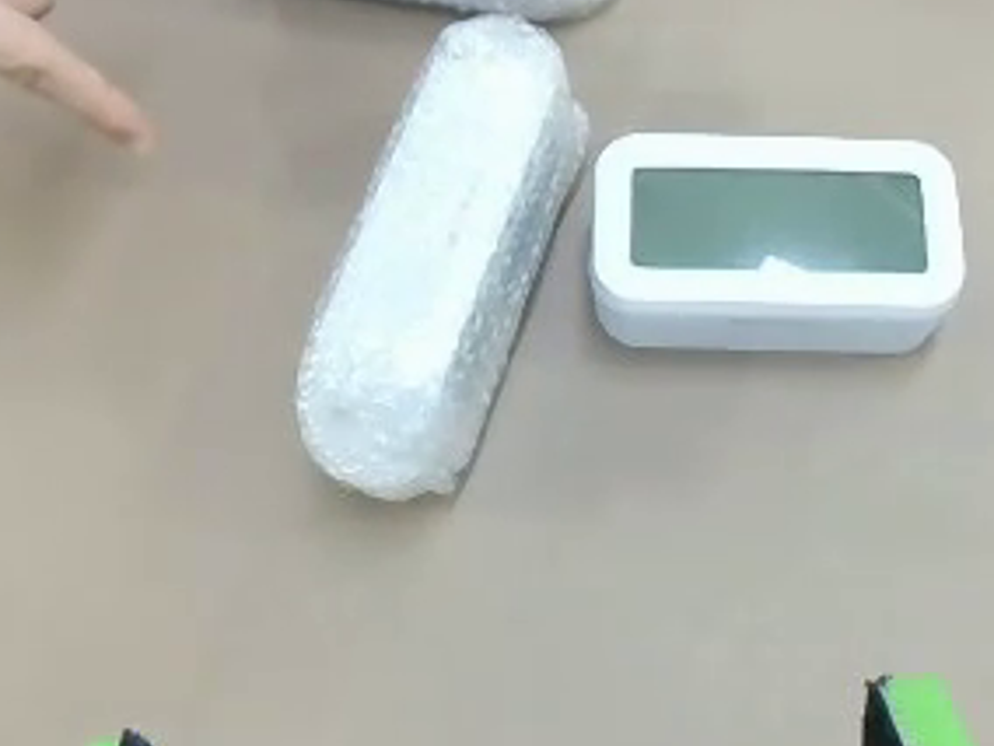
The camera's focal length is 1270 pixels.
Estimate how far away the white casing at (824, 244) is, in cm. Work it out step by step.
Physical span ≈ 13.6 cm
Endpoints: (593, 239), (960, 247)
Span in the image = √((960 - 593)² + (247 - 239)²) = 367 px
Depth = focal length × physical span / span in the image = 1270 × 13.6 / 367 = 47.1 cm
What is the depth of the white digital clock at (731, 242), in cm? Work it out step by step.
Physical span ≈ 13.6 cm
Endpoints: (593, 239), (960, 247)
Span in the image = √((960 - 593)² + (247 - 239)²) = 367 px
Depth = focal length × physical span / span in the image = 1270 × 13.6 / 367 = 47.1 cm
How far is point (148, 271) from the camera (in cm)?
52.2
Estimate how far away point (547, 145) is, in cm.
44.7
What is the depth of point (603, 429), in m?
0.477
